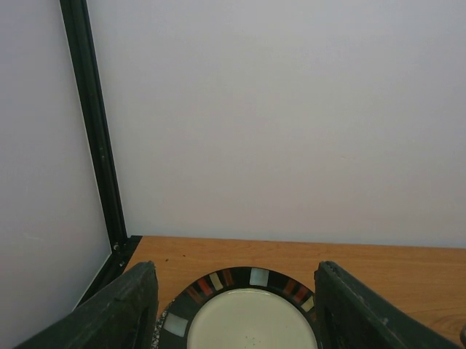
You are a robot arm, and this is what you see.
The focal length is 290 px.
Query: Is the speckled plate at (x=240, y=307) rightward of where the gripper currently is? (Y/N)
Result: Y
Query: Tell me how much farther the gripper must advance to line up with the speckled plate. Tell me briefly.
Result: The speckled plate: 21.0cm.
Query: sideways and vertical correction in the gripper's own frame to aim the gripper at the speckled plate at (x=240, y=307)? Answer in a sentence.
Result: Move the gripper 1.0cm to the right and 26.1cm down.
